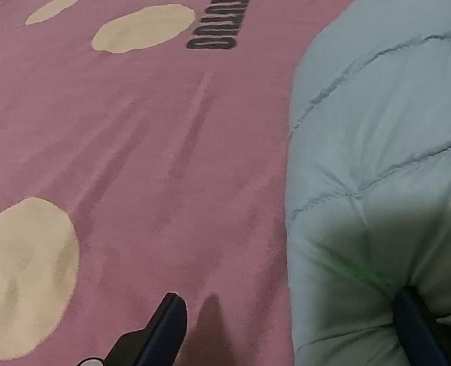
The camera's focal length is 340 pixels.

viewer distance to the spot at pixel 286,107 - 0.197 m
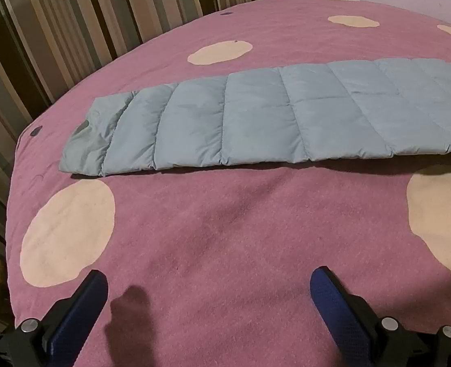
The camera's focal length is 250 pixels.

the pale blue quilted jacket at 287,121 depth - 0.165 m
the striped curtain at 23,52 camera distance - 0.363 m
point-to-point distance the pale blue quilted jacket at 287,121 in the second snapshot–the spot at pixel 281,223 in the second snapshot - 0.076 m
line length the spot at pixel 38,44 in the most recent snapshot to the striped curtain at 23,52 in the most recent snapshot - 0.041 m
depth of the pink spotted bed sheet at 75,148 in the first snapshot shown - 0.204 m
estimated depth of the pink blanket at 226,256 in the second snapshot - 0.118 m
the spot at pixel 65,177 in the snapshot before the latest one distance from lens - 0.189 m
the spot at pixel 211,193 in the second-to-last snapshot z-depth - 0.165 m
